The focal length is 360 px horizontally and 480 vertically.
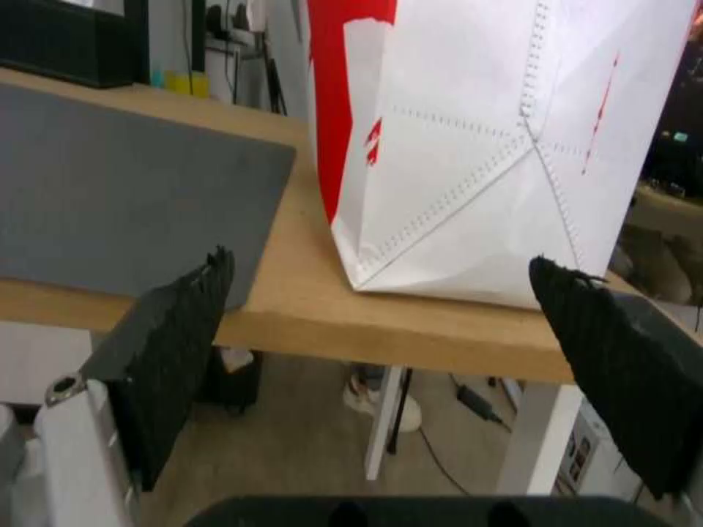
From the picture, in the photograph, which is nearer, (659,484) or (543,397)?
(659,484)

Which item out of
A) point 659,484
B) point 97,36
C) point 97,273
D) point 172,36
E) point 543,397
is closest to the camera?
point 659,484

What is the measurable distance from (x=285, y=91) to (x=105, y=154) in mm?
2464

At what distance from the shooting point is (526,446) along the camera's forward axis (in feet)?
1.26

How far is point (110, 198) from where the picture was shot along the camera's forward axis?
299 millimetres

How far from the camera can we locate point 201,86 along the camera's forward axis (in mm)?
1044

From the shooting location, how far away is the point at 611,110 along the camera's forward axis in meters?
0.23

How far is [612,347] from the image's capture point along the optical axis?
0.09 meters

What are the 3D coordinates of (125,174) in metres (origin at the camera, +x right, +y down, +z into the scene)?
(-0.220, -0.064, 0.346)

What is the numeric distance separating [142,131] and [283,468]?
34.64 inches

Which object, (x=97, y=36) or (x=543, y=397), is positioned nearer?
(x=543, y=397)

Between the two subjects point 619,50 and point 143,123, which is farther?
point 143,123

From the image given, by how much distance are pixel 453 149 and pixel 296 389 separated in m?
1.23

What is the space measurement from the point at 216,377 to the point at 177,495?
30.6cm

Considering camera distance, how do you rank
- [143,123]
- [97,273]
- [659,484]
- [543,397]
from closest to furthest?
[659,484] < [97,273] < [543,397] < [143,123]

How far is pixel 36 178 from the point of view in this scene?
29.5 cm

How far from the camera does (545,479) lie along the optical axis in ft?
1.20

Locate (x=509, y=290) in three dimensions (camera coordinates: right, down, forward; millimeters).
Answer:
(113, 15, 255)

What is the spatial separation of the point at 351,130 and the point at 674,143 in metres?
1.23

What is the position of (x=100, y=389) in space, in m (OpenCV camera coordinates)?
(-0.050, 0.019, 0.071)

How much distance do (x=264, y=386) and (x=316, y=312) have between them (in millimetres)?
1177

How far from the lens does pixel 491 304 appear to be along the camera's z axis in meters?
0.28

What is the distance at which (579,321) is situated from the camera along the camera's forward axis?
0.10 metres
